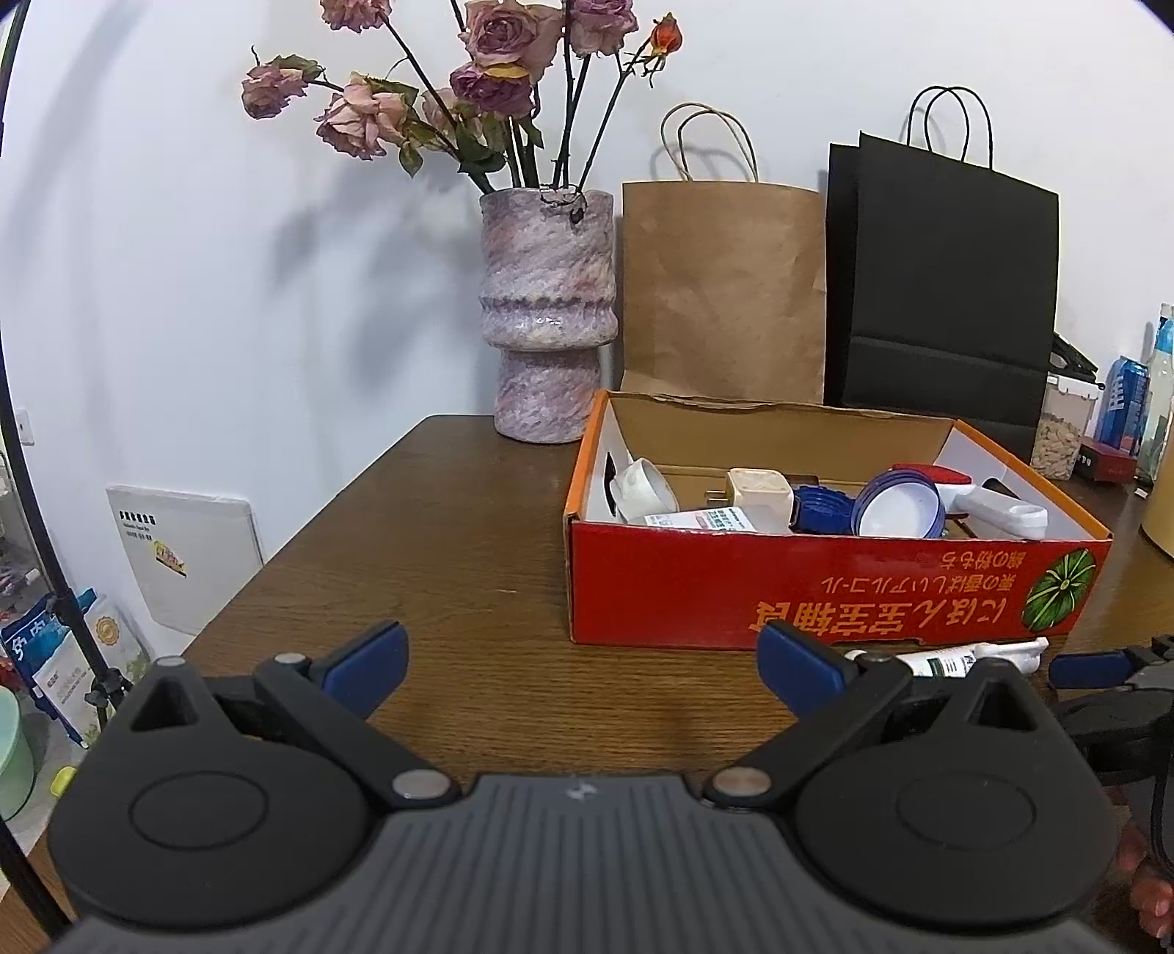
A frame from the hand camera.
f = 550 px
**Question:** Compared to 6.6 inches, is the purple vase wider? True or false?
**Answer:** False.

